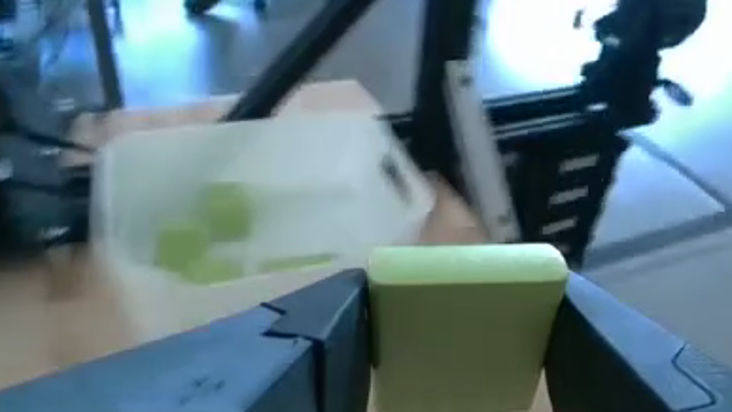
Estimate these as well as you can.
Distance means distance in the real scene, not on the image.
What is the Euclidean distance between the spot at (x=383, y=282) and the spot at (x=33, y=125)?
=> 45.3 centimeters.
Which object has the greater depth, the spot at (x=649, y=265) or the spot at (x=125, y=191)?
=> The spot at (x=649, y=265).
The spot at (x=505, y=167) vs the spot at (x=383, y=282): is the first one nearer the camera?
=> No.
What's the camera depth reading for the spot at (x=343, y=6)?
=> 45.1 centimeters.
